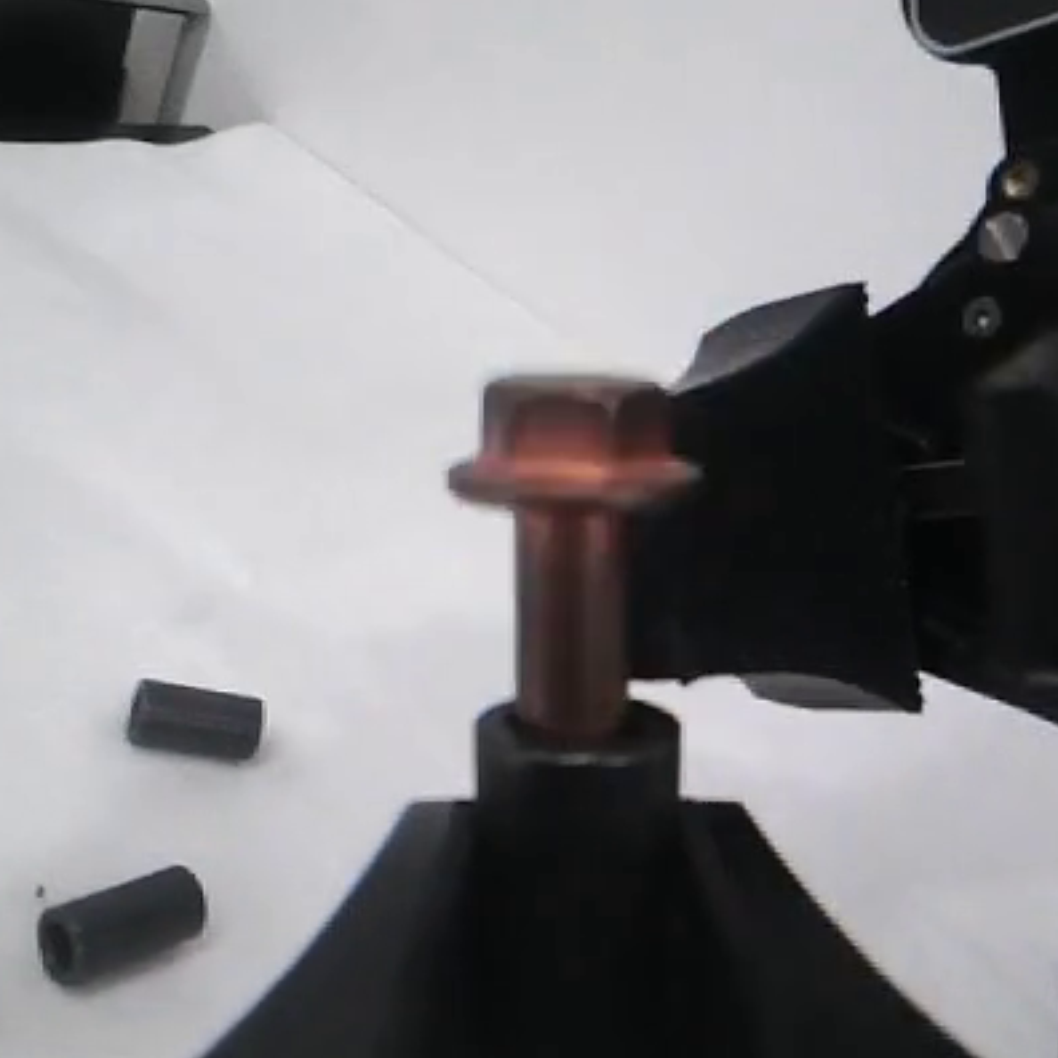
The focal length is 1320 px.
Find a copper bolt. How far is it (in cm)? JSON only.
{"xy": [573, 455], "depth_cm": 10.4}
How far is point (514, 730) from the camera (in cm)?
10.8
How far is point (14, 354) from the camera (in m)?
0.484
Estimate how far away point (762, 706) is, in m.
0.517
